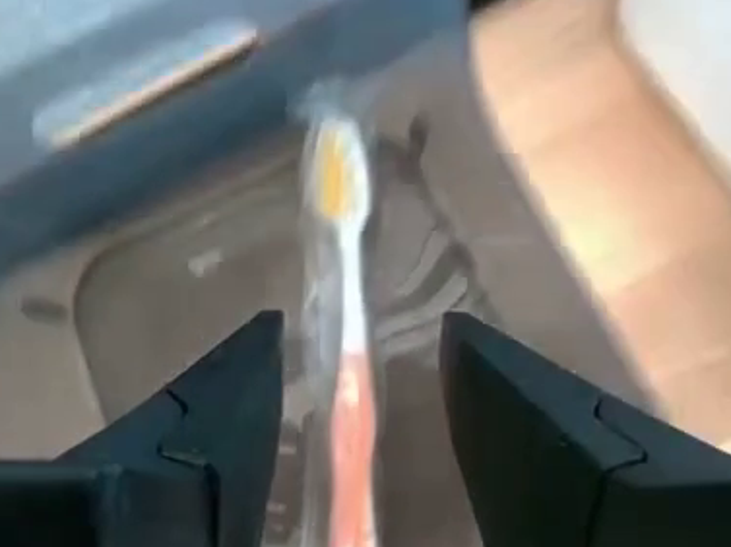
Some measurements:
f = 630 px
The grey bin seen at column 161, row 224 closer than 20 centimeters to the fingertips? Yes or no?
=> Yes
